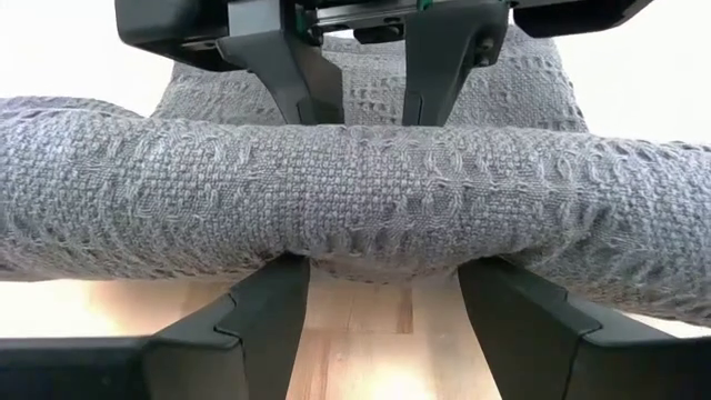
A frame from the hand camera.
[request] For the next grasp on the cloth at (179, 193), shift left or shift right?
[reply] left
